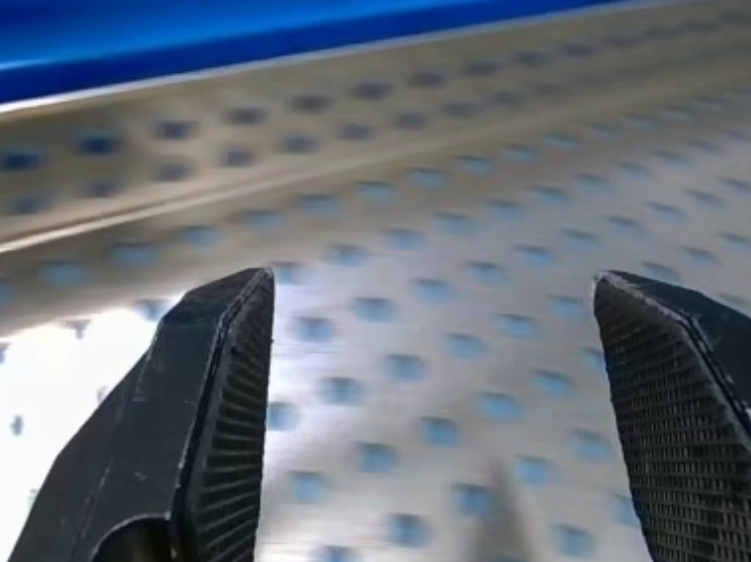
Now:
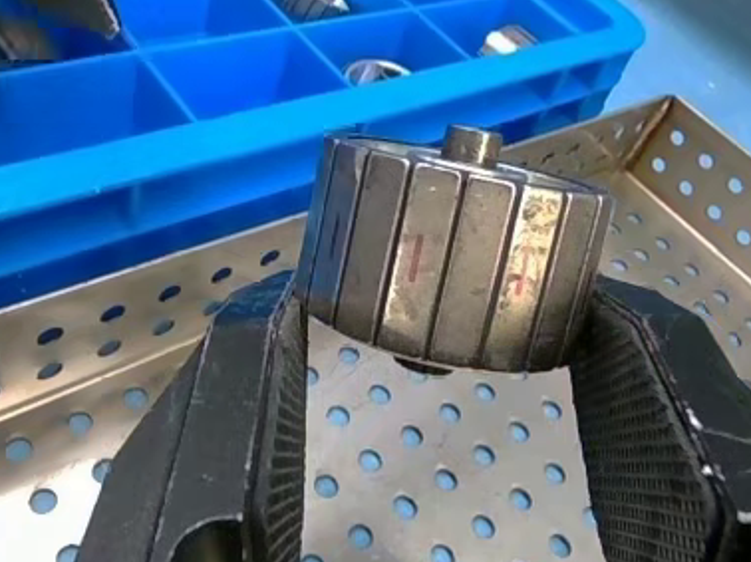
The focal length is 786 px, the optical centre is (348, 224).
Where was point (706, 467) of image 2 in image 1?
on the gripper
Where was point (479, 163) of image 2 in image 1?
moved
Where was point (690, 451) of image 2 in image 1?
on the gripper
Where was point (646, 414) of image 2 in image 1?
on the gripper
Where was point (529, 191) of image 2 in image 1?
moved
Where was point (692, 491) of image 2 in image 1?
on the gripper
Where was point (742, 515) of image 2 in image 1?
on the gripper
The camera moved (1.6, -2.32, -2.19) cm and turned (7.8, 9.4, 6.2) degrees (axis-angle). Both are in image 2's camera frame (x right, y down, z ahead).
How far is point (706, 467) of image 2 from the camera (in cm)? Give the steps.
Match in image 1: it moves with the camera, so can't triangulate
Depth by eye ≈ 6.2 cm
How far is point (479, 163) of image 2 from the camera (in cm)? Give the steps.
Match in image 1: it moved, so can't triangulate
Depth by eye ≈ 8.9 cm
